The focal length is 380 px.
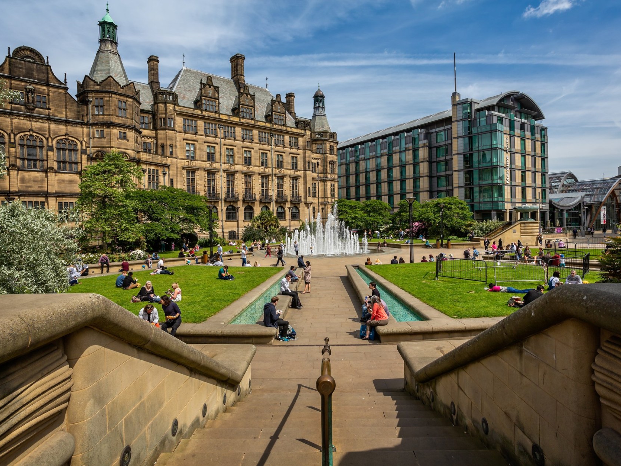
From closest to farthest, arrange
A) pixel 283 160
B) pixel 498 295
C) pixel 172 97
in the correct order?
pixel 498 295 → pixel 172 97 → pixel 283 160

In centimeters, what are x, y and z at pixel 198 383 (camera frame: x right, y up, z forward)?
(-140, -189, 482)

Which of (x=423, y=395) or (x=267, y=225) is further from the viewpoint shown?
(x=267, y=225)

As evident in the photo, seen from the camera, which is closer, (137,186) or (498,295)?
(498,295)

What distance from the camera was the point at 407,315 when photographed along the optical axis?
42.5ft

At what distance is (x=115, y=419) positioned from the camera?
3048 mm

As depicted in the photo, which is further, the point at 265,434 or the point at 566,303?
the point at 265,434

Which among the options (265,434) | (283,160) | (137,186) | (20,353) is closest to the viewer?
(20,353)

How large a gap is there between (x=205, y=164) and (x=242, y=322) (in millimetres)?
47910

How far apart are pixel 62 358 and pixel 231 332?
293 inches

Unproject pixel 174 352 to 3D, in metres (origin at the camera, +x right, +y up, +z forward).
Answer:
(-1.40, -1.23, 3.96)

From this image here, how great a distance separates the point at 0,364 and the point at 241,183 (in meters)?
59.5

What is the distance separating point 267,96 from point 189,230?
36073 mm

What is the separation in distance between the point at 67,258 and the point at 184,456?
12.5 meters

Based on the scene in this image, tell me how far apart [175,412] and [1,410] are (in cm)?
225

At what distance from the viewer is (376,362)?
347 inches

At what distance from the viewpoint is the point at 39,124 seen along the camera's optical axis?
127ft

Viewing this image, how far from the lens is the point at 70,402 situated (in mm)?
2657

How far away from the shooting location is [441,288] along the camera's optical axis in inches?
635

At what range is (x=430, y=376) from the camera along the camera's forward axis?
18.5 feet

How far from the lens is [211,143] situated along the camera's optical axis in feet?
188

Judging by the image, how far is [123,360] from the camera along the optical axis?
320 centimetres

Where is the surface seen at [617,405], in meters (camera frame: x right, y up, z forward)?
(1.87, -1.05, 2.29)
